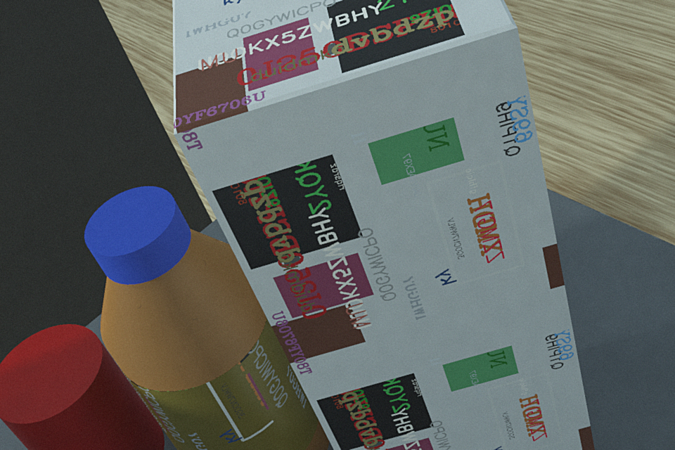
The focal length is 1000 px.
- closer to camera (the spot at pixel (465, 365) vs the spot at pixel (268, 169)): The spot at pixel (268, 169)
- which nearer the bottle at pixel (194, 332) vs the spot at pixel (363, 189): The spot at pixel (363, 189)
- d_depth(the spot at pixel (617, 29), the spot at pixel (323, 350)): 50 inches
